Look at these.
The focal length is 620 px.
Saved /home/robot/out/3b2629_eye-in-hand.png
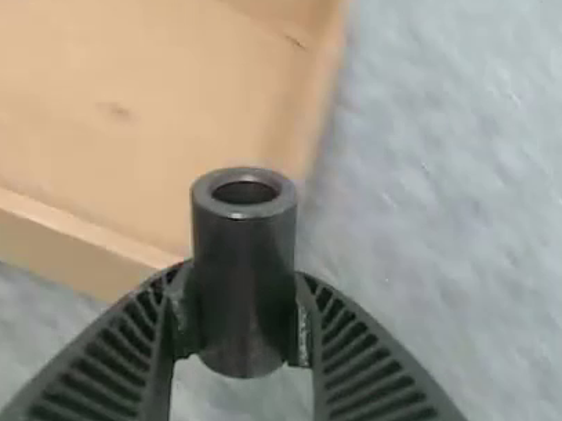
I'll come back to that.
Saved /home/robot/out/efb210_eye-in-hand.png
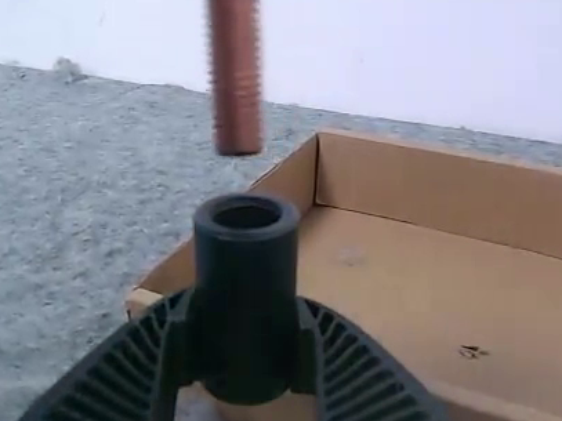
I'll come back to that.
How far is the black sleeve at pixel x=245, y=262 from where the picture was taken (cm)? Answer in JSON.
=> {"value_cm": 11.3}
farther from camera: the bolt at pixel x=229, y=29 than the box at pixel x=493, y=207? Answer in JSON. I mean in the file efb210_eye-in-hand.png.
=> {"value": false}
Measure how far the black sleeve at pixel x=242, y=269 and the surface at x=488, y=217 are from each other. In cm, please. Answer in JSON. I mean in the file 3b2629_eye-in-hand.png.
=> {"value_cm": 23.1}
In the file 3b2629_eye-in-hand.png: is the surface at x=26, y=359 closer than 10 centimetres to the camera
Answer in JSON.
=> {"value": false}
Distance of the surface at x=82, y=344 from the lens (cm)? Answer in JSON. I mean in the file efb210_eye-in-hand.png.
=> {"value_cm": 24.9}
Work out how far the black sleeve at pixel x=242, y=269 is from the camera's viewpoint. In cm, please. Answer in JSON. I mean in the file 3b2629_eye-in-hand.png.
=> {"value_cm": 11.3}
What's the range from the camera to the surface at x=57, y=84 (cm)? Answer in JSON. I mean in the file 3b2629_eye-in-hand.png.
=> {"value_cm": 25.2}
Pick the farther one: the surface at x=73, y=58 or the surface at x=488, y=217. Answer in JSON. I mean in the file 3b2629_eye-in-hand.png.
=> {"value": "surface at x=488, y=217"}
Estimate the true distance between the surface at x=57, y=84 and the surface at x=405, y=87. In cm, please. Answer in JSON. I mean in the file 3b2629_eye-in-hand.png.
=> {"value_cm": 18.5}
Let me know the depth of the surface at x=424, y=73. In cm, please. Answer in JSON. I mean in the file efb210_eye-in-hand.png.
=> {"value_cm": 48.9}
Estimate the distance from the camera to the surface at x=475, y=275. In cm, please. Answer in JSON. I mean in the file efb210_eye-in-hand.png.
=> {"value_cm": 29.3}
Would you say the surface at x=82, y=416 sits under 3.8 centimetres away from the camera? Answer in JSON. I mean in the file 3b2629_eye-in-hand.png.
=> {"value": false}
